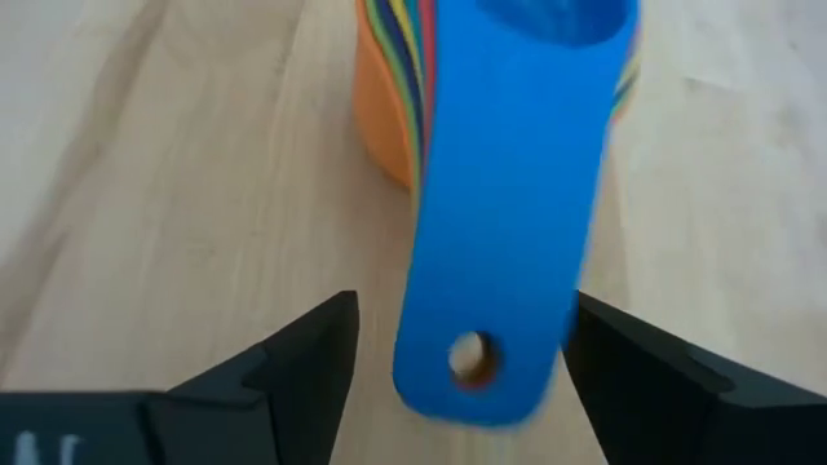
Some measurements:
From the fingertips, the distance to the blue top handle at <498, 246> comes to 3.9 centimeters.
